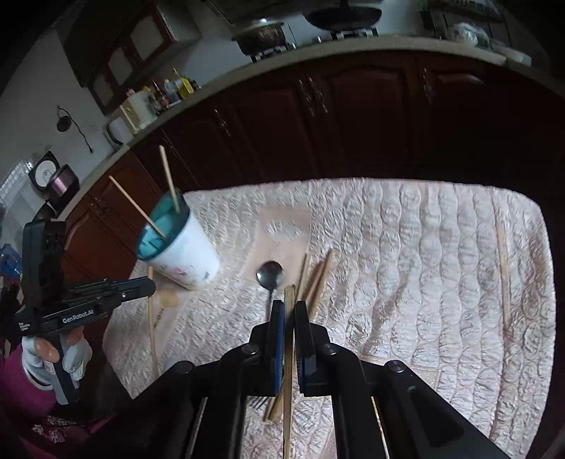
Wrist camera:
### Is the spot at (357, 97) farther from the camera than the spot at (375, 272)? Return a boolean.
True

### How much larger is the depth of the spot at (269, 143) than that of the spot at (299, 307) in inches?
Subtracting the depth of the spot at (299, 307) from that of the spot at (269, 143) gives 29.7 inches.

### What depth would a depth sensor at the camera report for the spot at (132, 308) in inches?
The spot at (132, 308) appears at a camera distance of 15.0 inches.

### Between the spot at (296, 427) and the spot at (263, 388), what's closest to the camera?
Checking the spot at (296, 427) against the spot at (263, 388), the one with less depth is the spot at (263, 388).

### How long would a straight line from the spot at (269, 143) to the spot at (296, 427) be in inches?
The straight-line distance between the spot at (269, 143) and the spot at (296, 427) is 37.8 inches.

